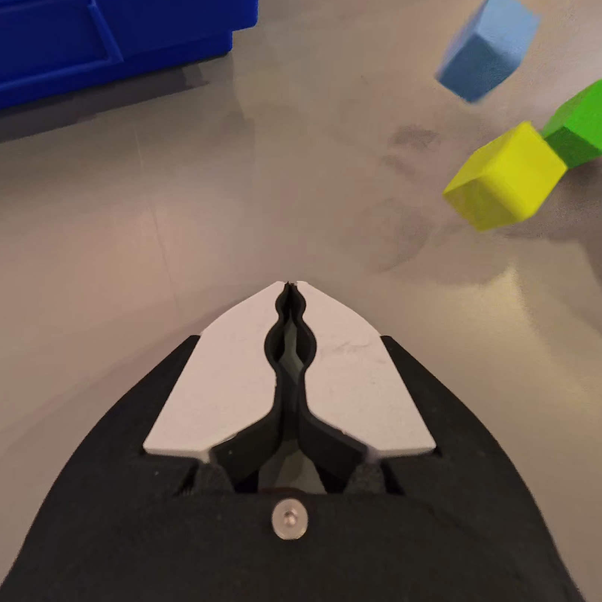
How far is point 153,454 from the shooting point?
2.37 inches

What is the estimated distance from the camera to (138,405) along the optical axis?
7.0cm

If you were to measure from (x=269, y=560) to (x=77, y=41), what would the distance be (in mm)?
176

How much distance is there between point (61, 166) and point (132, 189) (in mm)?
35

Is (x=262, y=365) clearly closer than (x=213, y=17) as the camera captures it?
Yes

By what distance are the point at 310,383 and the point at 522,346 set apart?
135mm

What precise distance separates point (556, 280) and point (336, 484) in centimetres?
15.6

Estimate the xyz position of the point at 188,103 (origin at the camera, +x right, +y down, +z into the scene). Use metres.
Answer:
(-0.059, -0.102, 0.159)

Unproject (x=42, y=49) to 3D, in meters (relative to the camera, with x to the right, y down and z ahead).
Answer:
(-0.098, -0.095, 0.115)

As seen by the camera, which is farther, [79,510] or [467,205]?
[467,205]

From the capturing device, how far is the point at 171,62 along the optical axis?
0.15 meters

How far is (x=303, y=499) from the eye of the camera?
50 mm

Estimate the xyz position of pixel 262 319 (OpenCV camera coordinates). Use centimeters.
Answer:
(-1.3, 0.7, 10.0)

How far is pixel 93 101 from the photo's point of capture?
5.98 inches

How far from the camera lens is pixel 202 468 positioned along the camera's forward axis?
0.191ft

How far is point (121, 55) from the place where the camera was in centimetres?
12.7

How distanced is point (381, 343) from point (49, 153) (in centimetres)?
17.6

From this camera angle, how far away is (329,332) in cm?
9.5

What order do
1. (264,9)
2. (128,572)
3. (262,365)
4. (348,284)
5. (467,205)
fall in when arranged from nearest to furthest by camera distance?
(128,572)
(262,365)
(467,205)
(348,284)
(264,9)

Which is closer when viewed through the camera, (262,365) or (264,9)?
(262,365)

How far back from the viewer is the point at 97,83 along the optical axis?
15.0 cm

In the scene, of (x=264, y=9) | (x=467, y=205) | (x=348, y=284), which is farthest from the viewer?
(x=264, y=9)

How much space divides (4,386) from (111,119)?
0.441 feet
